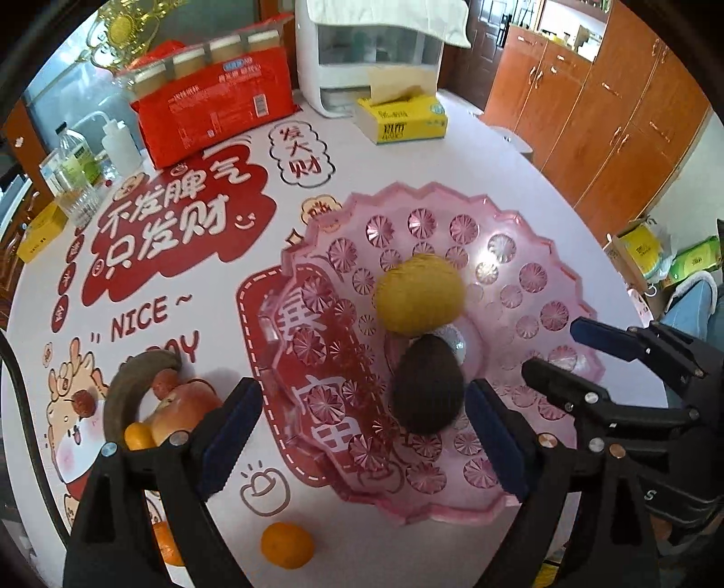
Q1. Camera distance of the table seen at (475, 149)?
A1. 15.9 inches

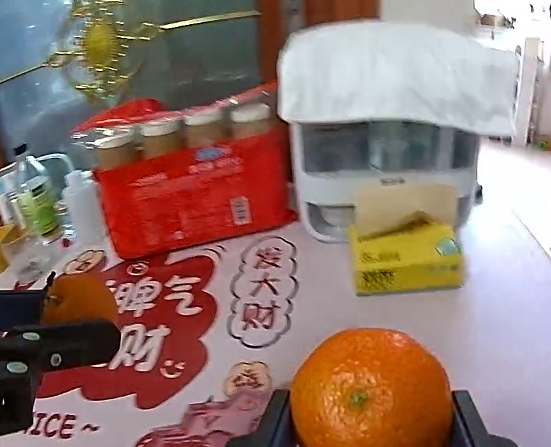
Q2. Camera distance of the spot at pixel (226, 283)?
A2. 22.1 inches

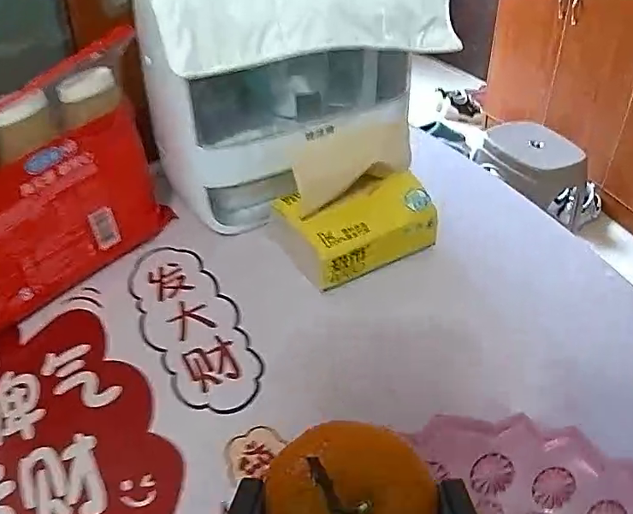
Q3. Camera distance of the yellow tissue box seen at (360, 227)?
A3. 18.5 inches

